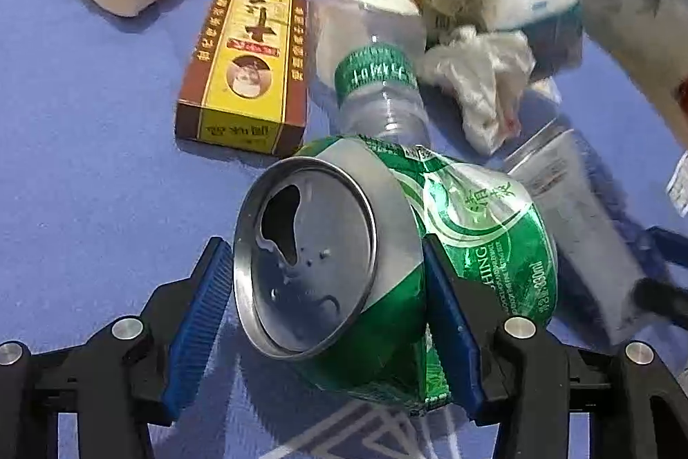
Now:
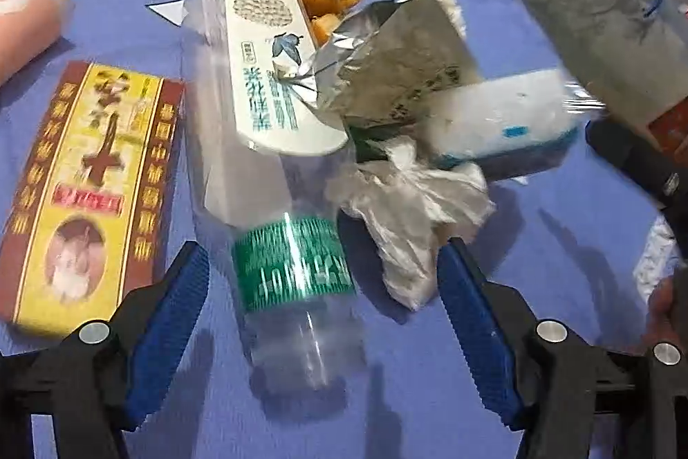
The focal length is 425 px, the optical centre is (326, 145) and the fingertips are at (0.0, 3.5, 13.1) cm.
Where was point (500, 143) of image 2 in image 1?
[530, 16]
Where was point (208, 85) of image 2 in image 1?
out of view
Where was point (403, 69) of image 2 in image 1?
out of view
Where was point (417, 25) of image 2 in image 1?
out of view
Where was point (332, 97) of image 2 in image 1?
out of view
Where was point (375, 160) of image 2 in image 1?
[447, 43]
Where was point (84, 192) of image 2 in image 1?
[250, 43]
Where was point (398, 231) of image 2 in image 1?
[472, 77]
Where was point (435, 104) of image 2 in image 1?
out of view
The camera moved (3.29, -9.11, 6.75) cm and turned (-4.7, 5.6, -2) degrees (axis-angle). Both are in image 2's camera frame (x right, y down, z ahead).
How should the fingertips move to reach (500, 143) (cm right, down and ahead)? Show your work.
Match in image 1: (530, 16)
Lens distortion: too large to triangulate
Depth by eye ≈ 16.1 cm
Right of the camera ≈ 7.0 cm
Down from the camera ≈ -0.1 cm
Offset = (right, down, depth) − fingertips = (7.0, -0.1, 16.1) − (0.0, 3.5, 13.1) = (7.0, -3.6, 3.0) cm
Would closing now pinch that exact spot? no
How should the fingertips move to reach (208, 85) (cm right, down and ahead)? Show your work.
Match in image 1: out of view, so can't triangulate
Depth by eye ≈ 16.4 cm
Right of the camera ≈ -4.7 cm
Down from the camera ≈ -2.4 cm
Offset = (right, down, depth) − fingertips = (-4.7, -2.4, 16.4) − (0.0, 3.5, 13.1) = (-4.7, -5.9, 3.3) cm
Would closing now pinch that exact spot? no
